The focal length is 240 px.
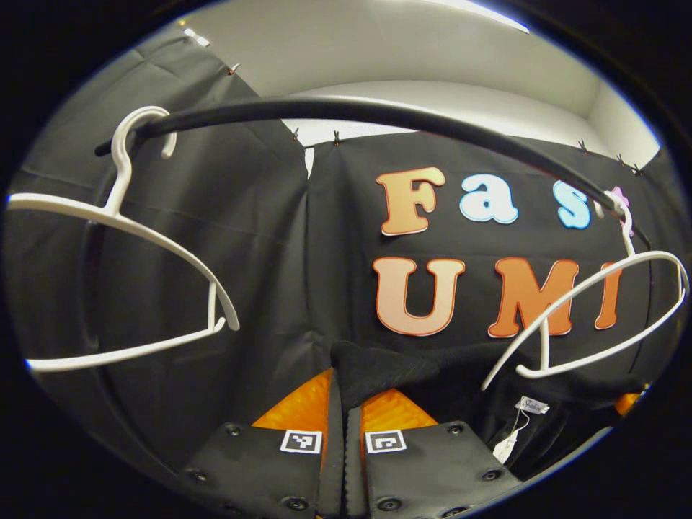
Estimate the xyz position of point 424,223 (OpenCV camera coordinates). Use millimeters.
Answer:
(315, -164, 881)

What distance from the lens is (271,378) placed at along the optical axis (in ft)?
2.321

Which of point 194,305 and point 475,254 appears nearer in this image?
point 194,305

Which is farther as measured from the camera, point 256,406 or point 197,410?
point 256,406

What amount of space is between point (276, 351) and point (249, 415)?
1.005 feet

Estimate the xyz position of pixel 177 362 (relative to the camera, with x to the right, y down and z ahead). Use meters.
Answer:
(-0.396, 0.273, 0.383)

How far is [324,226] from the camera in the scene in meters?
1.055

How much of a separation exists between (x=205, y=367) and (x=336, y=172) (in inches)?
44.58

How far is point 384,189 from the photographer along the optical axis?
39.48 inches

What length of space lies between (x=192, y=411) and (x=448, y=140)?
62.40 inches

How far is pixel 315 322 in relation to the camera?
0.931 meters

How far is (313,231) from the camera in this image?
1049 millimetres

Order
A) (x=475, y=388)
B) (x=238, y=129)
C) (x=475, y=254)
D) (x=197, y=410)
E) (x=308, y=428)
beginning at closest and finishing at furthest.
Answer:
(x=308, y=428)
(x=475, y=388)
(x=197, y=410)
(x=238, y=129)
(x=475, y=254)

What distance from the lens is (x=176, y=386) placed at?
355mm

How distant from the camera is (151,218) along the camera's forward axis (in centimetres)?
35.9

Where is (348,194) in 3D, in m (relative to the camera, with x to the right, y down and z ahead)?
(0.013, -0.358, 1.073)

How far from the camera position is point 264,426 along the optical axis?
0.205ft

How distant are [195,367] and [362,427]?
581 millimetres

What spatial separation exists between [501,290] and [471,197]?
443mm

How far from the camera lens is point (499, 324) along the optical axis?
0.654 metres

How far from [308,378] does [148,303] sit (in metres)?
0.715

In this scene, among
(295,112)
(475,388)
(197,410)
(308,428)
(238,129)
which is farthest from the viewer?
(238,129)

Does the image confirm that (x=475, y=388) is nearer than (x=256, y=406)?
Yes
